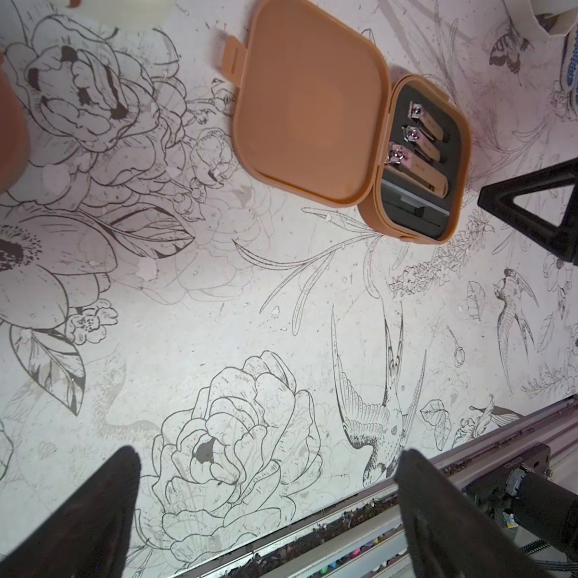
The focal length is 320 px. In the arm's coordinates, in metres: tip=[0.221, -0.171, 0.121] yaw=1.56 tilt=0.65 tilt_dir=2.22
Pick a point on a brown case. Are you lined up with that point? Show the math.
Brown case: at (307, 73)
Where the gripper would land if lowered straight down: (172, 361)
Offset right in the image ≈ 0.089 m
Offset up in the image ≈ 0.170 m
Image right, in the arm's axes = (cos(yaw), sin(yaw)) = (cos(1.56), sin(1.56)) = (0.011, 1.000)
Image up, in the arm's axes = (-sin(yaw), cos(yaw)) = (-1.000, 0.011)
Move = offset right * image right + offset up * image up = 0.089 * (0.011, 1.000) + 0.170 * (-1.000, 0.011) = (-0.169, 0.091) m
New position = tip + move = (0.221, -0.171) + (-0.169, 0.091) = (0.052, -0.080) m
Length of the move = sqrt((-0.169)^2 + 0.091^2) = 0.192 m
Lined up (within 0.02 m)? 0.192 >= 0.02, so no
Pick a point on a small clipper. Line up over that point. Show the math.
Small clipper: at (416, 137)
Where the gripper would land if lowered straight down: (172, 361)
Offset right in the image ≈ 0.188 m
Offset up in the image ≈ 0.145 m
Image right, in the arm's axes = (cos(yaw), sin(yaw)) = (cos(1.56), sin(1.56)) = (0.011, 1.000)
Image up, in the arm's axes = (-sin(yaw), cos(yaw)) = (-1.000, 0.011)
Move = offset right * image right + offset up * image up = 0.188 * (0.011, 1.000) + 0.145 * (-1.000, 0.011) = (-0.143, 0.190) m
New position = tip + move = (0.221, -0.171) + (-0.143, 0.190) = (0.078, 0.019) m
Length of the move = sqrt((-0.143)^2 + 0.190^2) = 0.238 m
Lined up before moving (within 0.02 m)? 0.238 >= 0.02, so no
